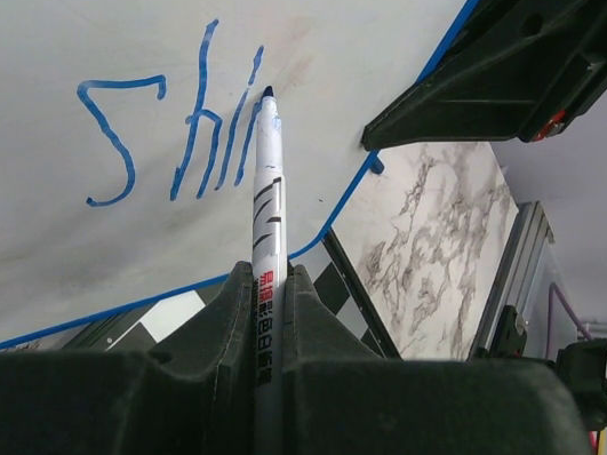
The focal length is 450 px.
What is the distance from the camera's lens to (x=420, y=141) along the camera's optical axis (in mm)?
216

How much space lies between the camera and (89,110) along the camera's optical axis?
0.396 feet

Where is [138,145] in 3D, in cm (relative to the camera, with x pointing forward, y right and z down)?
(14.1, -5.3, -2.6)

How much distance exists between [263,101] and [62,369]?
0.126 meters

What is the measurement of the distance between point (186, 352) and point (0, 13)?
8.2 centimetres

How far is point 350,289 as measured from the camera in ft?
1.188

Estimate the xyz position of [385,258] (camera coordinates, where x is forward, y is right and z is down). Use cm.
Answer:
(43.7, 8.0, 3.0)

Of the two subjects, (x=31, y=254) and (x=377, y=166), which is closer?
(x=31, y=254)

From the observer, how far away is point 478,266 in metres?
0.580

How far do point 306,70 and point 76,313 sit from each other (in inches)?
5.87

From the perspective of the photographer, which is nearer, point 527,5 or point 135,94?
point 135,94

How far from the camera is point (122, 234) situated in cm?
17.4

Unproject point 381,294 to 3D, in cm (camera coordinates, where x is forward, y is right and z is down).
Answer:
(42.7, 7.3, 6.3)

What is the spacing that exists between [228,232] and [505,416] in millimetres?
190

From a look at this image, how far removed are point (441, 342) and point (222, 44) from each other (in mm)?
450

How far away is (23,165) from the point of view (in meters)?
0.124

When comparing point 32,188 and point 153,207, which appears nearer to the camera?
point 32,188

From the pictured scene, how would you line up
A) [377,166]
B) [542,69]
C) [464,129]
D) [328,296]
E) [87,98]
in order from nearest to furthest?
1. [87,98]
2. [542,69]
3. [464,129]
4. [328,296]
5. [377,166]

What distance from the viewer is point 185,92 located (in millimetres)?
133

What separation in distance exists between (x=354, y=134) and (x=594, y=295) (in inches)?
31.64

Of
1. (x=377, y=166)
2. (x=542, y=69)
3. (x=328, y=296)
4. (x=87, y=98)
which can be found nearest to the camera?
(x=87, y=98)

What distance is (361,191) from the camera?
1.375 feet

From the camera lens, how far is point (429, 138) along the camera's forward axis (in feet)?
0.712
